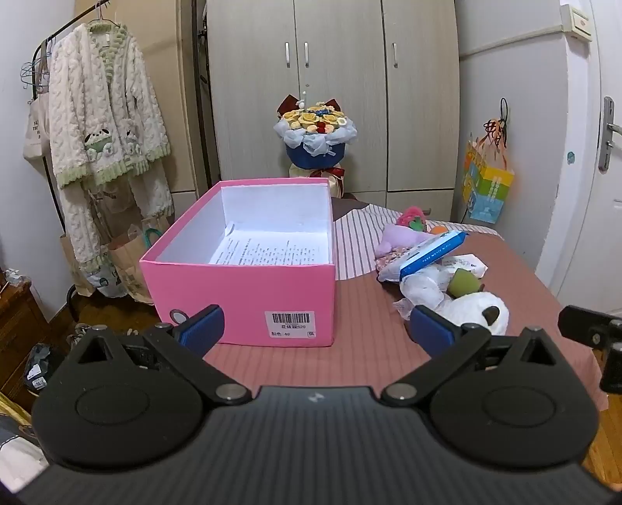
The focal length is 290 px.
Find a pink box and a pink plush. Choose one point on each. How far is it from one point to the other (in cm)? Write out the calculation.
Pink box: at (251, 249), depth ~ 50.6 cm
Pink plush: at (411, 213), depth ~ 50.4 cm
Offset in the image plane ~ 29.4 cm
Depth offset = 50.6 - 50.4 = 0.2 cm
Total distance = sqrt(offset in the image plane**2 + depth offset**2) = sqrt(29.4**2 + 0.2**2) = 29.4 cm
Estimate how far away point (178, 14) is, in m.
0.905
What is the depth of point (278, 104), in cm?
105.6
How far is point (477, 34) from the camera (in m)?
0.832
